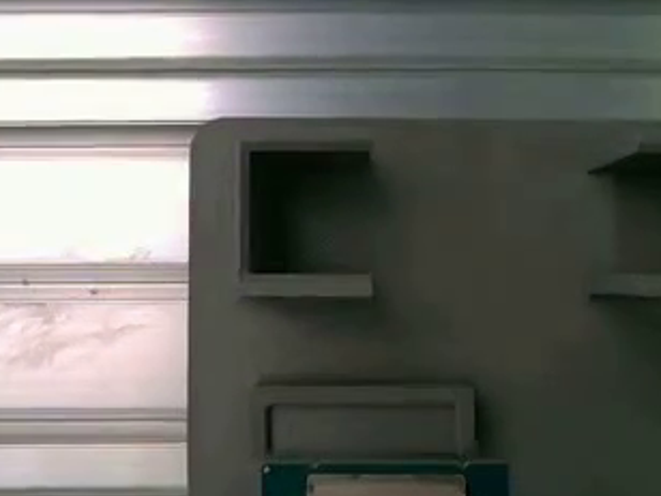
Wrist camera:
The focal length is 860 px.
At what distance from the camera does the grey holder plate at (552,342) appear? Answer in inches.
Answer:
approximately 9 in
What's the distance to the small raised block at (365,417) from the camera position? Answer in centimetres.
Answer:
approximately 22 cm
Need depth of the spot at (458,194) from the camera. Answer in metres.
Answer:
approximately 0.23 m
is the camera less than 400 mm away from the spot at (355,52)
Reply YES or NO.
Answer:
YES
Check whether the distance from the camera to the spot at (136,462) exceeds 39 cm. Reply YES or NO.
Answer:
NO
